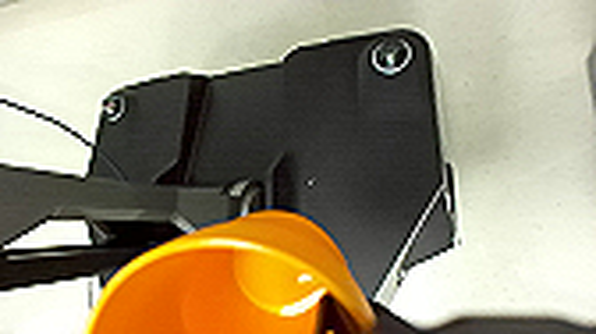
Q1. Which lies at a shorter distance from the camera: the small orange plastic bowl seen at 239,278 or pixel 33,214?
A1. small orange plastic bowl seen at 239,278

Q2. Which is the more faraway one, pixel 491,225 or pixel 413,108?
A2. pixel 491,225

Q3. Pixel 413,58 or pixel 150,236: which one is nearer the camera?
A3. pixel 150,236

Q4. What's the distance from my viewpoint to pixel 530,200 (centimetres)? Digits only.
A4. 62.0

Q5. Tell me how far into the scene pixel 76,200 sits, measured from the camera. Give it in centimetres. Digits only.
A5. 24.2

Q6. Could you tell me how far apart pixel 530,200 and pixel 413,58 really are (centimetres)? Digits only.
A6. 39.8

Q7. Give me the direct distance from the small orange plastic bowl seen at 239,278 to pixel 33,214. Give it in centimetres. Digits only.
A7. 16.2

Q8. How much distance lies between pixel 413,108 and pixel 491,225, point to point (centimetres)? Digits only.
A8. 35.9

